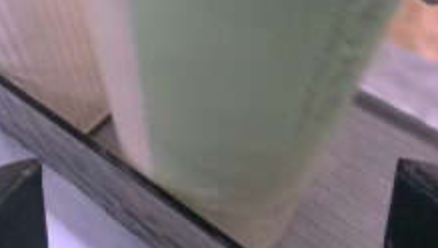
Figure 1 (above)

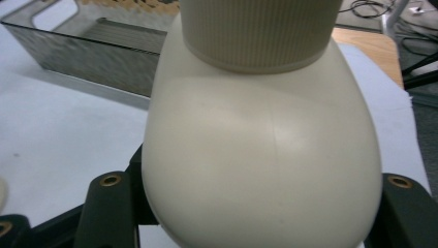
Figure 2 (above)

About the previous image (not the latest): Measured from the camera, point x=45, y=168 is 9 inches away.
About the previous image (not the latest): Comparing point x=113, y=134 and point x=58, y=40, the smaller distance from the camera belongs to point x=58, y=40.
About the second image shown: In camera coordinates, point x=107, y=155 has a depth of 10 inches.
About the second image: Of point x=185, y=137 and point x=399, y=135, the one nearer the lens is point x=185, y=137.
